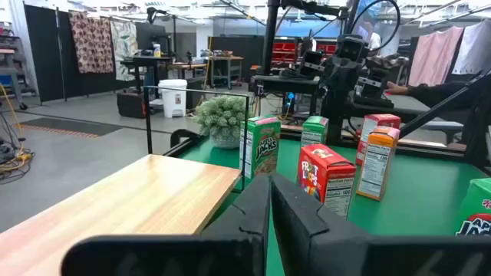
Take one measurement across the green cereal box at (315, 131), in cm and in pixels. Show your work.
Physical size: about 4.5 cm
Edges: (303, 129), (326, 133)
Apparent size = sqrt((326 - 303)^2 + (133 - 129)^2) = 23 px
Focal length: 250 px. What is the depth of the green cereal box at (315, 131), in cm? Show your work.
Depth = focal length * physical size / apparent size = 250 * 4.5 / 23 = 48.9 cm
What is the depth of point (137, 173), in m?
0.413
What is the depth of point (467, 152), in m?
0.632
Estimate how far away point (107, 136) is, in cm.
317.2
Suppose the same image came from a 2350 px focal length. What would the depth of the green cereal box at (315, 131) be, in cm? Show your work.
Depth = focal length * physical size / apparent size = 2350 * 4.5 / 23 = 459.8 cm
